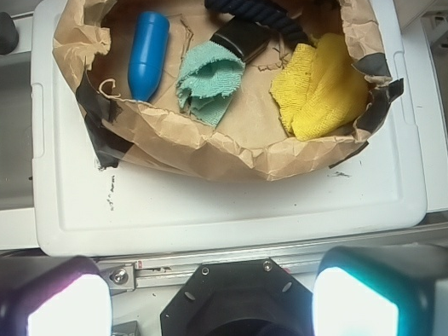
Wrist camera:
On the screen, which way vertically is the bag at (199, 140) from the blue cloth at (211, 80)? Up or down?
Down
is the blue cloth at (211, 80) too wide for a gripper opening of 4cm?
Yes
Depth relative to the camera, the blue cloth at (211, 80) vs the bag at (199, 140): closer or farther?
Farther
